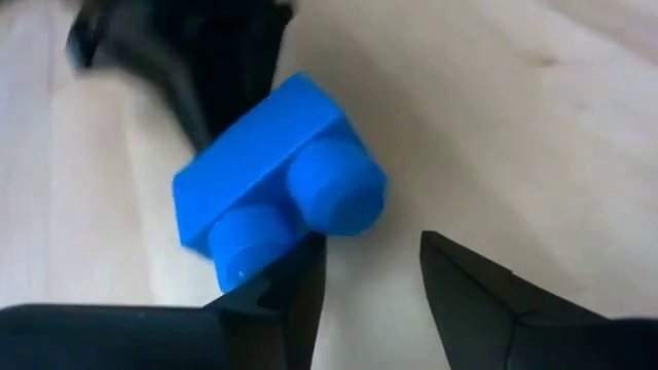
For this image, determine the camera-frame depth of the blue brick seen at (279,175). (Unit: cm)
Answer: Approximately 9.8 cm.
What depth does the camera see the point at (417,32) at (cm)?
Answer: Roughly 19.3 cm.
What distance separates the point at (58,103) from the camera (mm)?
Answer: Somewhere near 224 mm.
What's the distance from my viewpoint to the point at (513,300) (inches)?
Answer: About 2.4 in.
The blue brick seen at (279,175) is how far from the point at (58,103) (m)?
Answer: It comes to 0.219 m.
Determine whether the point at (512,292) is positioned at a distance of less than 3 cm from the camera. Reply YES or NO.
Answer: NO
